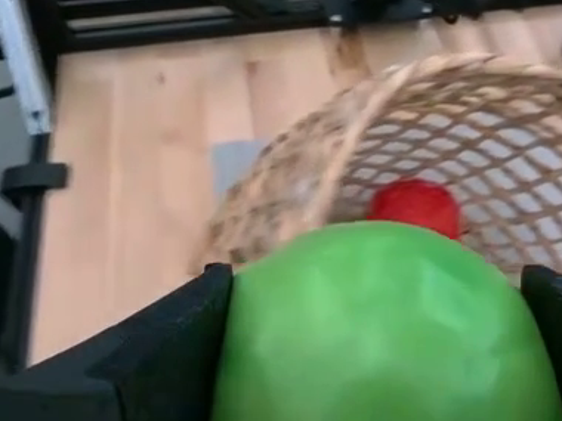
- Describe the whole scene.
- A large, smooth green object fills the bottom of the view between the dark fingers of a gripper. Behind it, a woven wicker basket with a small red object inside rests on a light wooden surface. Black bars or frame parts run along the top and left edges, and a grey patch is visible on the wood beside the basket.
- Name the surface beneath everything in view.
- A light wooden surface
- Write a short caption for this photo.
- A gripper holds a rounded green object near a woven basket with a red item inside.
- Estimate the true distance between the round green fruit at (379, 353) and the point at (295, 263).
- About 0.024 meters.
